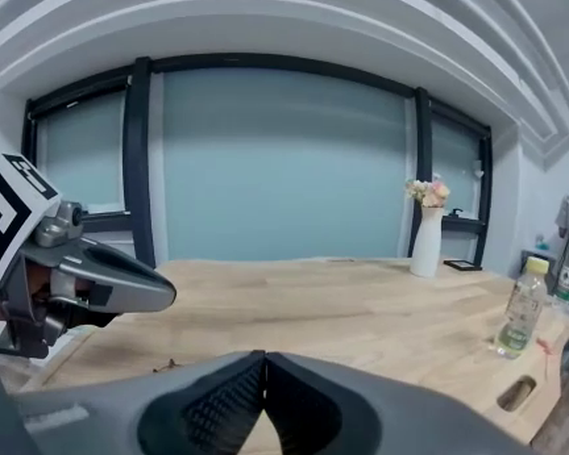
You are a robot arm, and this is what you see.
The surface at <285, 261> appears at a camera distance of 65 centimetres.
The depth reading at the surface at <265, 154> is 81 centimetres.
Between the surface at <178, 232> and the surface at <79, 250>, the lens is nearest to the surface at <79, 250>.
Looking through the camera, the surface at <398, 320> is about 32 centimetres away.
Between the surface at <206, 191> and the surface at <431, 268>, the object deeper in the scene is the surface at <206, 191>.
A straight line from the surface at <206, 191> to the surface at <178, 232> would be 21 centimetres long.
